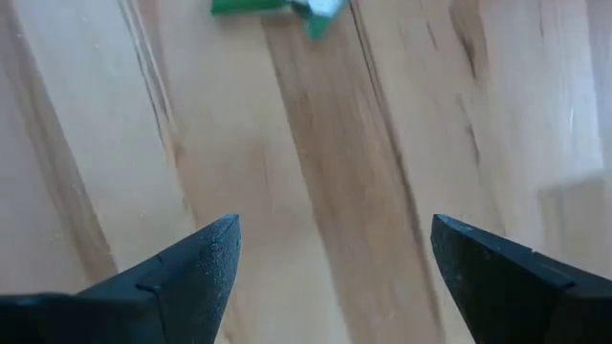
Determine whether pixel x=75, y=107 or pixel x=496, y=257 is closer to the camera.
Pretty sure it's pixel x=496, y=257.
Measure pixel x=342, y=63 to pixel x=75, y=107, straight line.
Best guess: 4.5 inches.
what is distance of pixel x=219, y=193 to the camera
5.4 inches from the camera.
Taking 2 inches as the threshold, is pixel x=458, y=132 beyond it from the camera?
Yes
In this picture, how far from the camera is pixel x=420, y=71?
5.2 inches from the camera.
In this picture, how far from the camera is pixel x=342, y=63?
That's 5.1 inches.
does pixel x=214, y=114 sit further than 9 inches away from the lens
No
